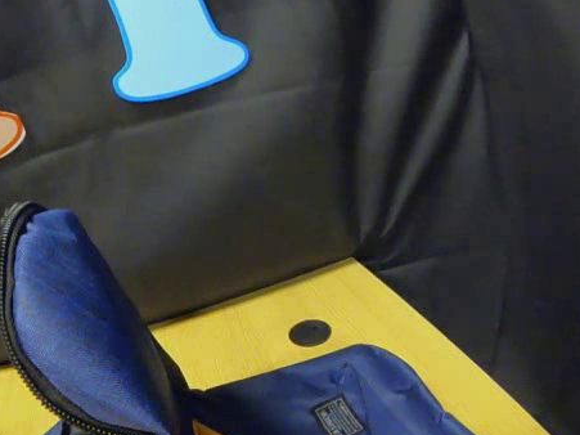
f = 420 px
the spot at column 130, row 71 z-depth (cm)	42
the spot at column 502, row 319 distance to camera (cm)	68
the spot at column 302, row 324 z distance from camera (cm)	53
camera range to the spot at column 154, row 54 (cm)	43
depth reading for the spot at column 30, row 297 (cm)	10
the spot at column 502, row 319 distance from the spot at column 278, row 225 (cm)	48
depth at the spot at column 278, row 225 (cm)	57
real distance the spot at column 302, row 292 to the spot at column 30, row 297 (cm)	52
